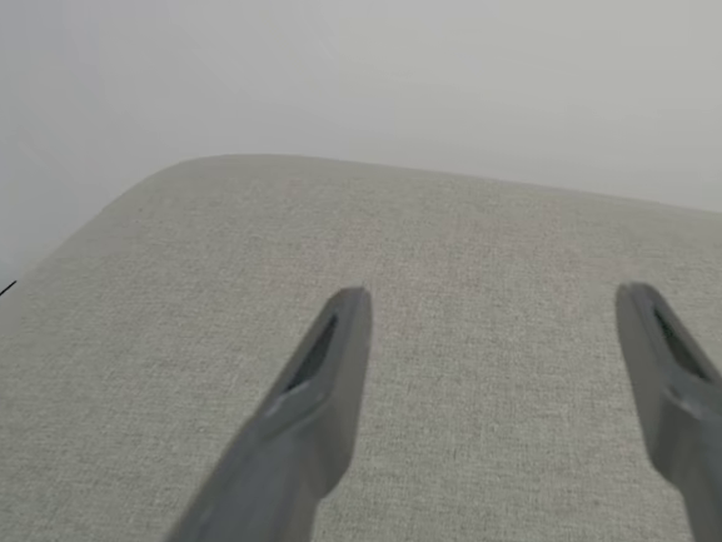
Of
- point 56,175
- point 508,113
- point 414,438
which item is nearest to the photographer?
point 414,438

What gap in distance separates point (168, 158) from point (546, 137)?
0.412 meters

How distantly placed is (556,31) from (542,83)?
5.2 centimetres

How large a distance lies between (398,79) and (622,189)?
0.262 meters

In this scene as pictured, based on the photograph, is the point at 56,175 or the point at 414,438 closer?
the point at 414,438

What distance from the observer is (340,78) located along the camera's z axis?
2.026 ft

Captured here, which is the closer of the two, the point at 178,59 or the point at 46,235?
the point at 178,59

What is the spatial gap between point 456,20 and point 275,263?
12.33 inches

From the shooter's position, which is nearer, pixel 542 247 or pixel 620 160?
pixel 542 247

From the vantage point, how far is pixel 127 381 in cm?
32.2

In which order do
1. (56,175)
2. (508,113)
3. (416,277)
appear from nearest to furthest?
(416,277) < (508,113) < (56,175)

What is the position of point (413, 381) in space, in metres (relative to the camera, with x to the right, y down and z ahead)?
(0.026, 0.053, 0.303)

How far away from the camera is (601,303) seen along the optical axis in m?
0.341

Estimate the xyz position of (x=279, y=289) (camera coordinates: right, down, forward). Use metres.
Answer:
(-0.045, 0.010, 0.371)

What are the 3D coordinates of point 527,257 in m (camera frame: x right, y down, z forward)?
(0.106, -0.007, 0.385)

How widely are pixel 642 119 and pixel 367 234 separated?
339 mm

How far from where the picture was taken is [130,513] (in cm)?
26.3

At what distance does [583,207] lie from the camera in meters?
0.442

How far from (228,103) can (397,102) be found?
0.177m

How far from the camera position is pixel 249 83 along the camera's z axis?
64.6cm

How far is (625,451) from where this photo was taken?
0.859ft

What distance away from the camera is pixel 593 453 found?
262 millimetres

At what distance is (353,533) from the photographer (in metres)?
0.247
